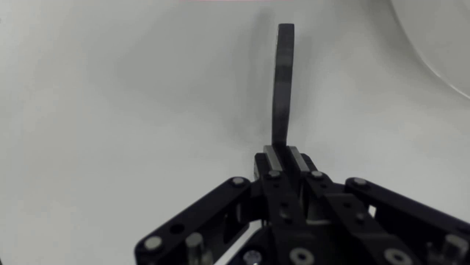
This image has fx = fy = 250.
[request] Estimate the camera's range to the silver knife. Give it in cm.
[reply] 15.8 cm
[request] Width of the silver knife please. Give it in cm.
[reply] 1.1 cm
[request] Looking at this picture, how long is the silver knife? Give it in cm.
[reply] 7.7 cm
